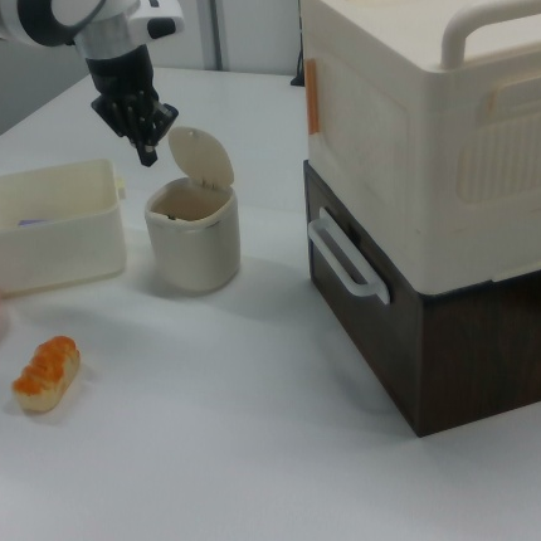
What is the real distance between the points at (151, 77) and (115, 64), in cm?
5.7
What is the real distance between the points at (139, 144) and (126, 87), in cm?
10.8
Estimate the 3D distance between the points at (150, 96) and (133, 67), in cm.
5.0
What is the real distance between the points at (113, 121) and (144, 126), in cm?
4.8
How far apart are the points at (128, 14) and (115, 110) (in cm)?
14.3
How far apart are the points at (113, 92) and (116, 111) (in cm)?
5.2
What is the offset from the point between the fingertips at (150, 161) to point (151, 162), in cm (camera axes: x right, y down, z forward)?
0.2, 0.3, -1.3
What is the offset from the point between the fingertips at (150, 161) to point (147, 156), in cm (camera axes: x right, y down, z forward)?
-0.2, -0.5, -1.7
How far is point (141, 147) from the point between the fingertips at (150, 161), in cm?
3.5
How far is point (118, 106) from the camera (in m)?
0.955
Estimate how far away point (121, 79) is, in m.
0.898
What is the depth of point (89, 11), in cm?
78.4
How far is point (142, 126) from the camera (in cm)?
96.6
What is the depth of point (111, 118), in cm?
99.1
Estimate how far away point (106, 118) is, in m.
0.995
